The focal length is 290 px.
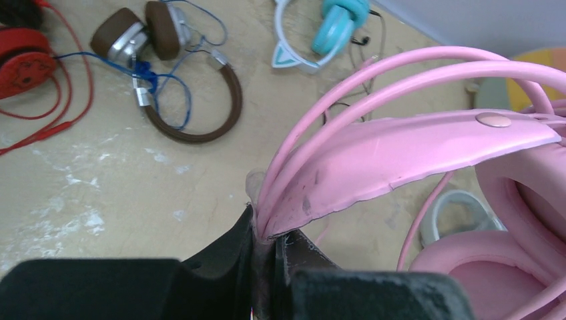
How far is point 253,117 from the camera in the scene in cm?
49.7

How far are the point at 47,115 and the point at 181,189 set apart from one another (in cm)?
19.9

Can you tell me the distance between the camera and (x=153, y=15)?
380 millimetres

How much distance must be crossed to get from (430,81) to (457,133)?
0.063 ft

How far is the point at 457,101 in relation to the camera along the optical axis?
2.346ft

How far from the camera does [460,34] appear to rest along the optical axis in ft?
2.220

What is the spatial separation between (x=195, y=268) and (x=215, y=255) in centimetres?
1.3

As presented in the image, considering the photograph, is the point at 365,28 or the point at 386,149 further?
the point at 365,28

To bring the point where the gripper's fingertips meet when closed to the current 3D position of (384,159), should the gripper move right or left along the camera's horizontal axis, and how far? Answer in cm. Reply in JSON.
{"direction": "right", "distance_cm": 3.9}

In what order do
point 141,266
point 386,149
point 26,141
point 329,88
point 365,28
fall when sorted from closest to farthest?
1. point 141,266
2. point 386,149
3. point 26,141
4. point 329,88
5. point 365,28

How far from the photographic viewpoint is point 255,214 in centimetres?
11.3

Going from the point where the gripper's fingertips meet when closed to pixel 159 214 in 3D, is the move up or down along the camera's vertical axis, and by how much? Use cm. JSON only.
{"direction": "down", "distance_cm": 5.2}

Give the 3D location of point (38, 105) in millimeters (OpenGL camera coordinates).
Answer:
(-331, 76, -377)

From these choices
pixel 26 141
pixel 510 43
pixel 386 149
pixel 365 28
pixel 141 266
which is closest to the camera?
pixel 141 266

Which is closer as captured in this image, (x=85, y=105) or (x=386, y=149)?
(x=386, y=149)

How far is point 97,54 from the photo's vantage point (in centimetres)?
37.4

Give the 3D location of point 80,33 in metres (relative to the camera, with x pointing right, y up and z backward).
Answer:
(-0.294, 0.184, -0.402)

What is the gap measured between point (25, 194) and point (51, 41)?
0.209 metres

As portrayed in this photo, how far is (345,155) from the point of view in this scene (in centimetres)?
10.0

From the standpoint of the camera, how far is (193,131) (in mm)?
454

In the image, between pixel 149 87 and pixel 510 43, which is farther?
pixel 510 43

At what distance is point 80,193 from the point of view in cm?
38.9

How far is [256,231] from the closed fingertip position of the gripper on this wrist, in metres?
0.044

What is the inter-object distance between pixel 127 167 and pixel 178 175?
7.2cm

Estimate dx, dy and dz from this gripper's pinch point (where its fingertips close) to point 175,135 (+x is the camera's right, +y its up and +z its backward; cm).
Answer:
(-15.4, 6.5, -26.6)

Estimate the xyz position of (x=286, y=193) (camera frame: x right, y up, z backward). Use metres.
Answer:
(0.000, -0.012, -0.108)

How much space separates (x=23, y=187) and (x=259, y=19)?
17.17 inches
